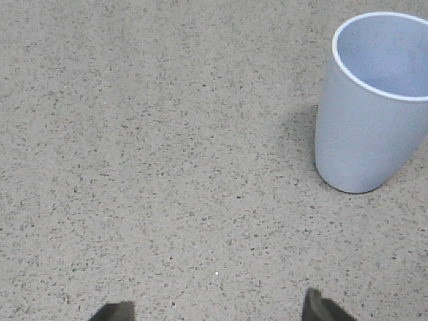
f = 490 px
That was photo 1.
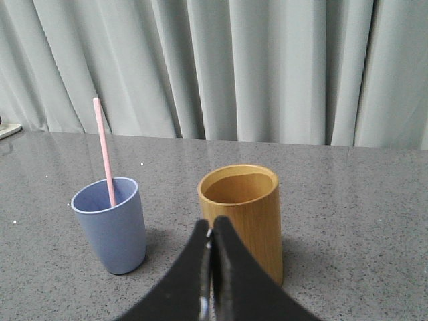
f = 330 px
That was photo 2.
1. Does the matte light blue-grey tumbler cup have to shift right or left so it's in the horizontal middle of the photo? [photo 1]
left
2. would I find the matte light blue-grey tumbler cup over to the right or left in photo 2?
left
